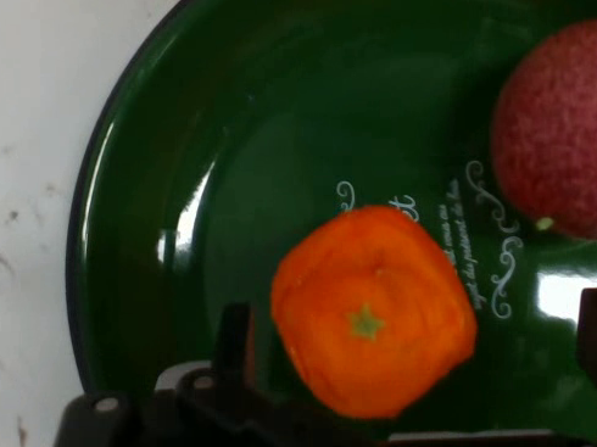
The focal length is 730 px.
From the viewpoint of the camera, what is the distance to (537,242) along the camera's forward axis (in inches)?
9.27

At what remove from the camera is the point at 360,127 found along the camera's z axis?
244mm

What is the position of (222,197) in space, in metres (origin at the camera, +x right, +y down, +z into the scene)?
(-0.026, -0.009, 0.247)

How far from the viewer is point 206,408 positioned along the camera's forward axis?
12.6cm

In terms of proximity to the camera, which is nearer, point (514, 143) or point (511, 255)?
point (514, 143)

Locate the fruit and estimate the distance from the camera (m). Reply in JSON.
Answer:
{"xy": [592, 124], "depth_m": 0.181}

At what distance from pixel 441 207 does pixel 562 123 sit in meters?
0.061

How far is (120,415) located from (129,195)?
0.123 meters

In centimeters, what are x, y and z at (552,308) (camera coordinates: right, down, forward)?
(8.0, 2.7, 23.4)

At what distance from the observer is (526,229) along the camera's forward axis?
23.6cm

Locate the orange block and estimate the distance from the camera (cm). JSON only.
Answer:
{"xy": [373, 311], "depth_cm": 19.4}

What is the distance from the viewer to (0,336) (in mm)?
254

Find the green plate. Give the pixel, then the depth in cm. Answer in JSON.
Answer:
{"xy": [137, 247], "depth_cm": 24.1}

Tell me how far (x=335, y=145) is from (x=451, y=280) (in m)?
0.066

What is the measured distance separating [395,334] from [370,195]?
62mm

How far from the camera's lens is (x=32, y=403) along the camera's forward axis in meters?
0.250

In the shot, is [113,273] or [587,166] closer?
[587,166]

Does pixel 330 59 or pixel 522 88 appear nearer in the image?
pixel 522 88

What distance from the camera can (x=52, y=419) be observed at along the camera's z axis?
0.817ft

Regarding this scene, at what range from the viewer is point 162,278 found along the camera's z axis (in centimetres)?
24.5
